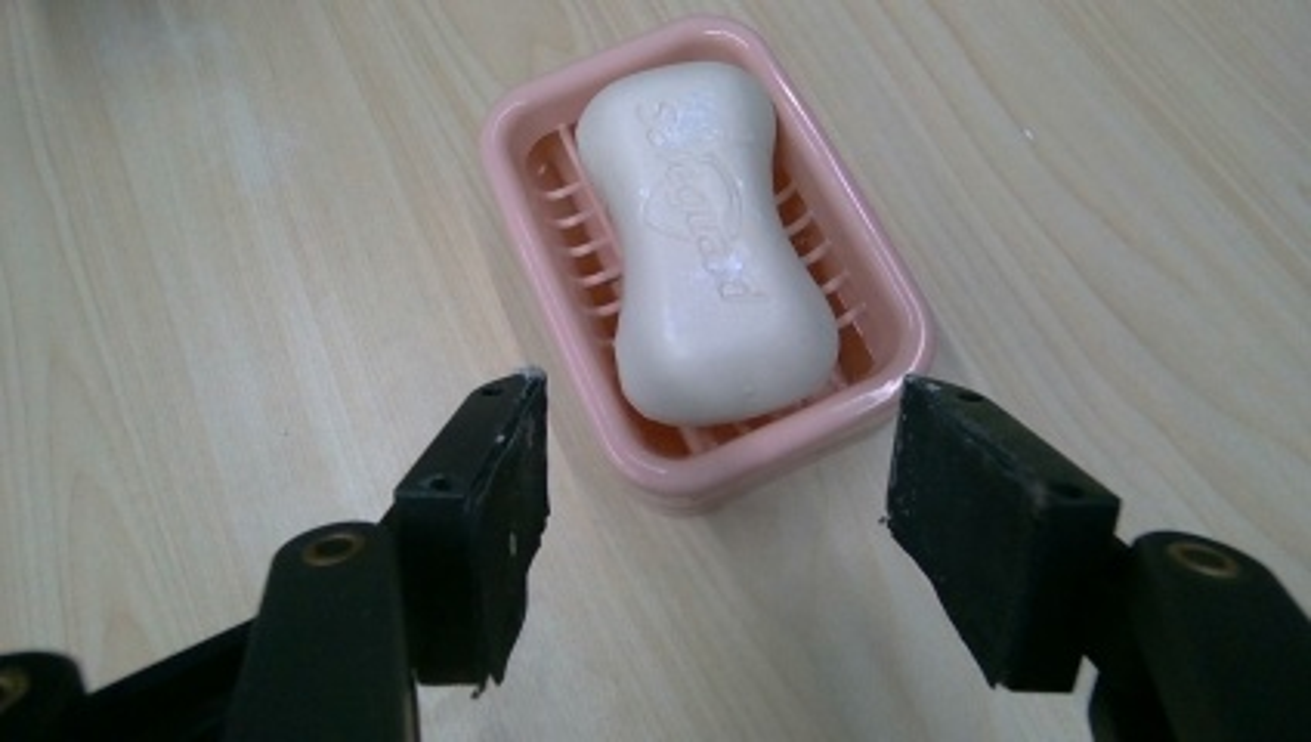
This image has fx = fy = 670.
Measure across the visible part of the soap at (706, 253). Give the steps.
Physical size ≈ 8.9 cm
Edge pixels: (666, 65), (743, 419)
Size in pixels = √((743 − 666)² + (419 − 65)²) = 362 px
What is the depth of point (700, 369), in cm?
14.5
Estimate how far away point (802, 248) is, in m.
0.185
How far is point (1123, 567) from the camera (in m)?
0.067
